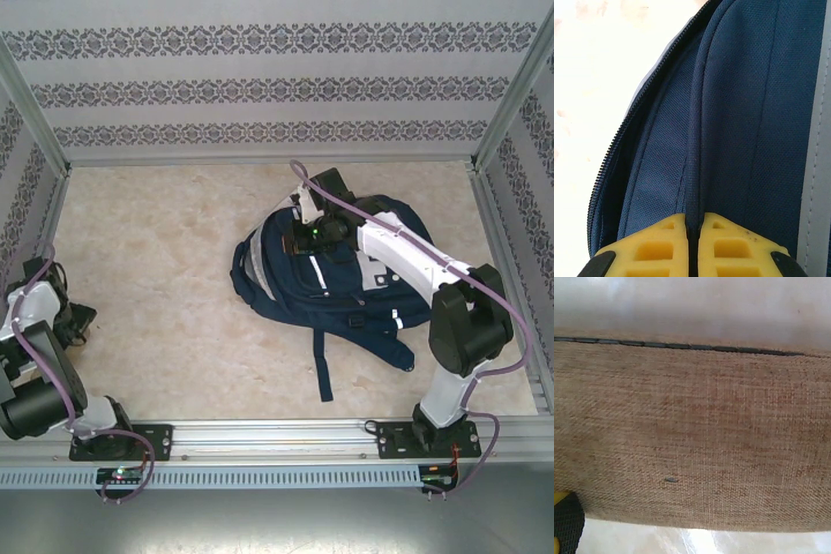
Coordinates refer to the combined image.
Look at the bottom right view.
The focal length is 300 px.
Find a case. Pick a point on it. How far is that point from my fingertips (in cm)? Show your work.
Where the fingertips would meet: at (727, 510), depth ≈ 9.4 cm
Case: at (707, 437), depth ≈ 8.1 cm
Ahead = object depth − fingertip depth = 8.1 − 9.4 = -1.3 cm
Right of the fingertips ≈ -0.5 cm
Down from the fingertips ≈ -2.5 cm
Total distance = √(ahead² + right² + down²) = √((-1.3)² + (-0.5)² + (-2.5)²) = 2.9 cm
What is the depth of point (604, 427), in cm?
8.1
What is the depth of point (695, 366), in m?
0.082
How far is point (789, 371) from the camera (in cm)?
8.4
